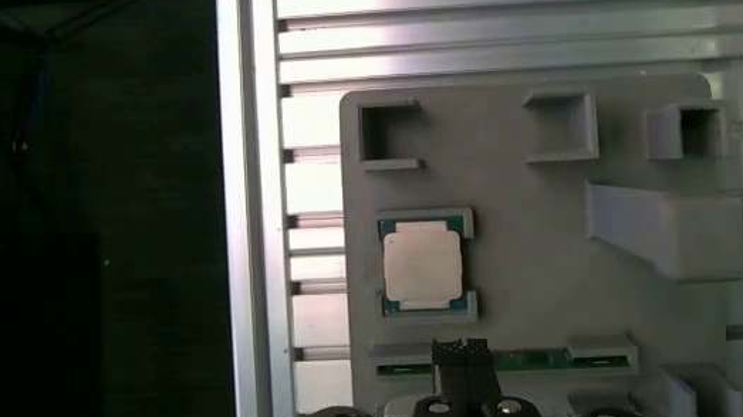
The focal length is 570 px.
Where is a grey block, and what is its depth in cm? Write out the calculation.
Location: (693, 237)
Edges: (663, 275), (670, 193)
Span in pixels = √((670 − 663)² + (275 − 193)²) = 82 px
Real span ≈ 2.8 cm
Distance from the camera = focal length × real span ÷ span in pixels = 570 × 2.8 ÷ 82 = 19.5 cm
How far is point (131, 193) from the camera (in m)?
1.198
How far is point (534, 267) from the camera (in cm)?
32.9
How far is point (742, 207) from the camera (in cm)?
18.9
